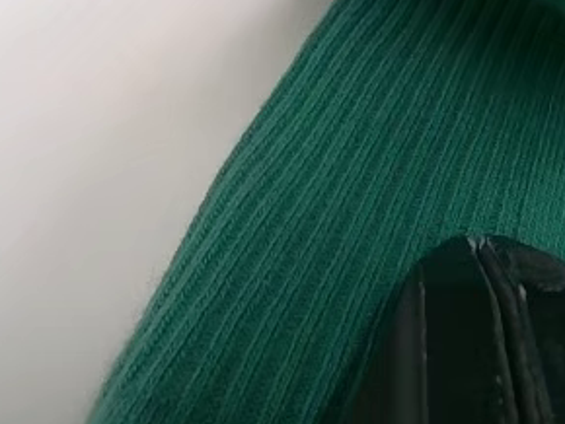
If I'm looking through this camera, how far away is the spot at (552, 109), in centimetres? 10.9 centimetres
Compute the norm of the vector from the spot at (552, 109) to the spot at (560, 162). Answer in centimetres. 0.9 centimetres
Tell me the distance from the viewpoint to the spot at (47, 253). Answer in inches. 4.7 inches
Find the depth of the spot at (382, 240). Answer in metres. 0.096 metres
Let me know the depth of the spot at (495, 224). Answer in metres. 0.099 metres
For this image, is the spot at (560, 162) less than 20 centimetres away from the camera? Yes
